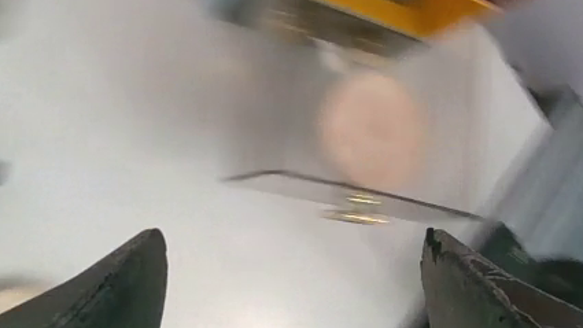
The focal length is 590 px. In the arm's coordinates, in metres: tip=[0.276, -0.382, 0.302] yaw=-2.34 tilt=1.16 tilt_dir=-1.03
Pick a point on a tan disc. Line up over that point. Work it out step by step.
Tan disc: pixel (371, 110)
Where the gripper would land: (81, 276)
Error right in the picture ≈ 0.175 m
Error up in the picture ≈ 0.118 m
Picture right, in the arm's axes = (cos(yaw), sin(yaw)) = (cos(-2.34), sin(-2.34)) = (-0.696, -0.718)
Picture up, in the arm's axes = (-sin(yaw), cos(yaw)) = (0.718, -0.696)
Move = error right * picture right + error up * picture up = 0.175 * (-0.696, -0.718) + 0.118 * (0.718, -0.696) = (-0.037, -0.208) m
Target = tip + move = (0.276, -0.382) + (-0.037, -0.208) = (0.239, -0.590) m
Distance to move = sqrt((-0.037)^2 + (-0.208)^2) = 0.211 m
Lined up already (within 0.02 m)? 0.211 >= 0.02, so no
